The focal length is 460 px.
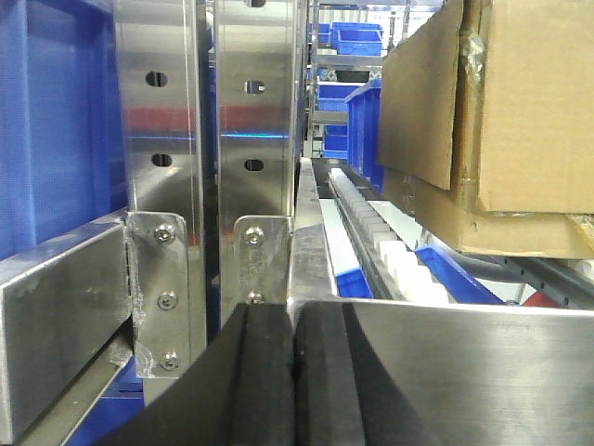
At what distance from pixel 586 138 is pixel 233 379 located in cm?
34.7

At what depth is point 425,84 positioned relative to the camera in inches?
16.61

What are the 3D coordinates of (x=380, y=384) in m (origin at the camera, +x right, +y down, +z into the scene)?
(0.016, 0.031, 0.079)

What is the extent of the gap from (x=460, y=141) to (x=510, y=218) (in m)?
0.07

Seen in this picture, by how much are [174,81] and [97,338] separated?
16.6cm

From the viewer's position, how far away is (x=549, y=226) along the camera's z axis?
34.5 cm

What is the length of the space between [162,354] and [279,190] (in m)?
0.15

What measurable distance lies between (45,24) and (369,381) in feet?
0.87

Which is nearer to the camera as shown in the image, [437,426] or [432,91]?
[437,426]

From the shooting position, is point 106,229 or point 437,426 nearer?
point 437,426

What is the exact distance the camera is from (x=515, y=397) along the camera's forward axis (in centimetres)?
18.7

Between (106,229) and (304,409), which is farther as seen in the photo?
(106,229)

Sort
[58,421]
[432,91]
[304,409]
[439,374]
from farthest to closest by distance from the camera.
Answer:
1. [432,91]
2. [58,421]
3. [439,374]
4. [304,409]

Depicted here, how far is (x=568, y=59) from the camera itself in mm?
319

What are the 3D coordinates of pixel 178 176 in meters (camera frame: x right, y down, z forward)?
(-0.067, -0.017, 0.283)

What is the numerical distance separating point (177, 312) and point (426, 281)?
165 millimetres

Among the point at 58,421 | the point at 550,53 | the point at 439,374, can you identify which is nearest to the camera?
the point at 439,374

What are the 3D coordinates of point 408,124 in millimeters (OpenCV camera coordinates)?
(130, -82, 486)

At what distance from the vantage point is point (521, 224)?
1.138 feet

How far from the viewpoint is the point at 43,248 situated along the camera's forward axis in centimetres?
25.3

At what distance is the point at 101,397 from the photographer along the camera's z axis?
33.0cm

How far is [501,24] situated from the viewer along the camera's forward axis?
12.38 inches

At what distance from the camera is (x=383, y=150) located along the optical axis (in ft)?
2.11
